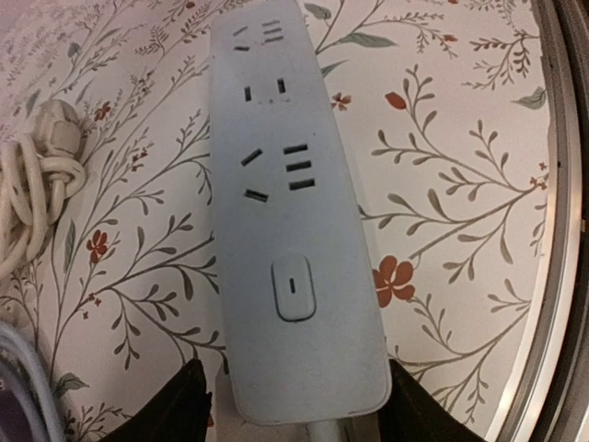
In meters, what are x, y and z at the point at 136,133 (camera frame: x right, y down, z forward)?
(-0.083, -0.044, 0.150)

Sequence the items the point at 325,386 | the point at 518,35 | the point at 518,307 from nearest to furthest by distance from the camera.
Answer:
the point at 325,386 < the point at 518,307 < the point at 518,35

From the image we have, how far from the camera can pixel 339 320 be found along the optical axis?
0.253 ft

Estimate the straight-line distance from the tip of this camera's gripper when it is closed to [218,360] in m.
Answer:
0.03

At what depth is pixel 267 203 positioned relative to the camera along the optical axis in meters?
0.09

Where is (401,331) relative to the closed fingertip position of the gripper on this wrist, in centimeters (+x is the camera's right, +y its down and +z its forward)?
(3.8, -1.3, 0.7)

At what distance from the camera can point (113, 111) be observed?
0.527ft

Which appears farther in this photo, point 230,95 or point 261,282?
point 230,95

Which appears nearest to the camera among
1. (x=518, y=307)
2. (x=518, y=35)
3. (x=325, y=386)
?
(x=325, y=386)

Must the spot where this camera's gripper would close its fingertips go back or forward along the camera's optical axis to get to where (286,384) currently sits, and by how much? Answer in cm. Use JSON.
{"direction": "back", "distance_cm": 1.9}

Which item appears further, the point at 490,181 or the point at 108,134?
the point at 108,134

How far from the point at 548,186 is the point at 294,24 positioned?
0.439ft

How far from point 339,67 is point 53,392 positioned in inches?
8.64

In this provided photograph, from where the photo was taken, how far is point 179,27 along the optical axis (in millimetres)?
178

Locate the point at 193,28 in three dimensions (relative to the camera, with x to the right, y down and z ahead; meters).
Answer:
(-0.064, -0.123, 0.174)

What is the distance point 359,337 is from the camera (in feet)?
0.25

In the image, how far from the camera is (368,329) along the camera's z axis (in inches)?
2.95

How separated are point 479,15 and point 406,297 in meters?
0.17

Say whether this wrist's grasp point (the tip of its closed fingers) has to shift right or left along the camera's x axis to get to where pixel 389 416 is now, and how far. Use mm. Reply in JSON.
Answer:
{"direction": "right", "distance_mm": 29}

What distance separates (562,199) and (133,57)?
0.26 metres

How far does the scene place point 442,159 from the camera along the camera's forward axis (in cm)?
11.7

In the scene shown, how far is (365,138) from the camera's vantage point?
0.13 m

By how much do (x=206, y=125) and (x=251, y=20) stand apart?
2.21 inches

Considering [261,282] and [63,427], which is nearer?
[261,282]

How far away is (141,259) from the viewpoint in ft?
0.41

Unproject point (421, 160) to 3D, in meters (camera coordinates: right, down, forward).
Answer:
(0.052, -0.022, 0.118)

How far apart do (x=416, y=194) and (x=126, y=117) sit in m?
0.16
